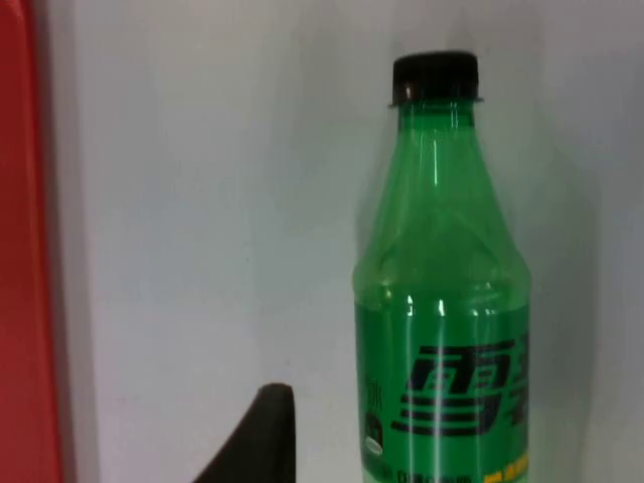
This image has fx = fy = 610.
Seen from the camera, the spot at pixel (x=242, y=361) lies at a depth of 26.8 cm.
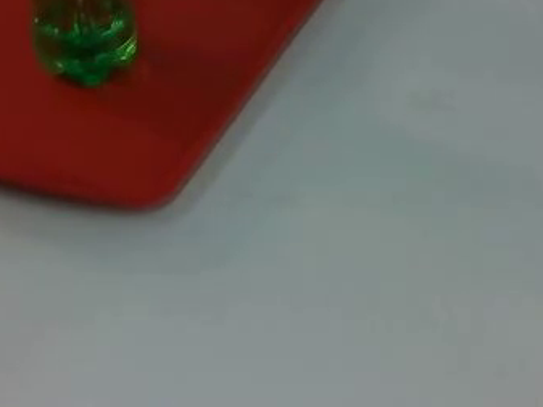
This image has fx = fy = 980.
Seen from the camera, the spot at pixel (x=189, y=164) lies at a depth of 51.9 cm.
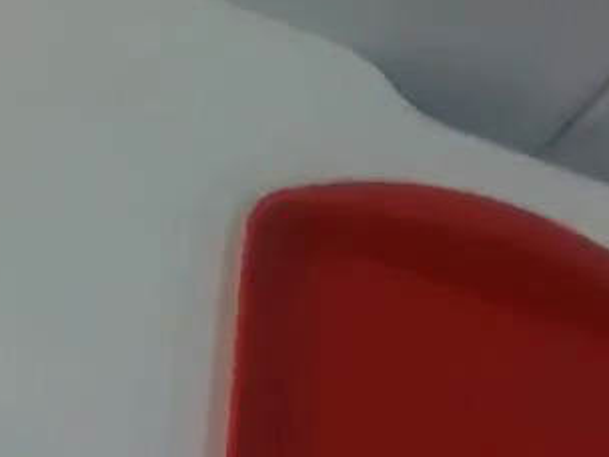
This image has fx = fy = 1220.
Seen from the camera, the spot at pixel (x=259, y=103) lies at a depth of 61.9 cm.
